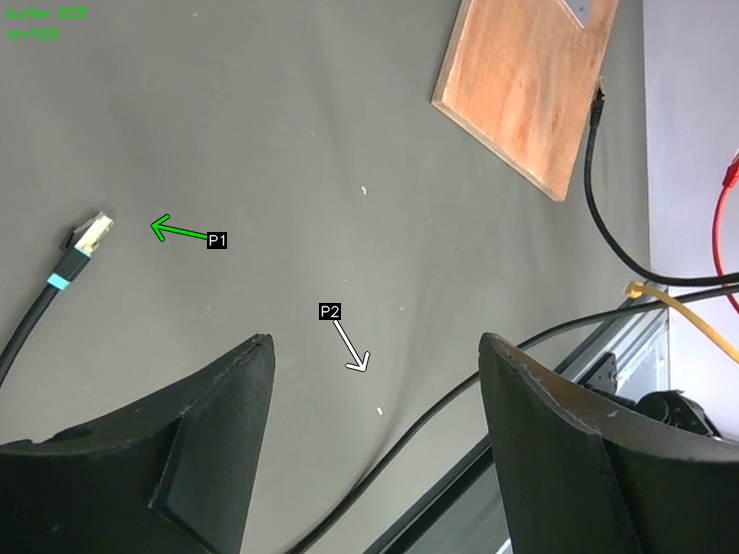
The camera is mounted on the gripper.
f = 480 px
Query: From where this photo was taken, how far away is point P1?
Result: 0.274 metres
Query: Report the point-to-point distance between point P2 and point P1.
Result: 0.198 metres
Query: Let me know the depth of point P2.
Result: 0.392 metres
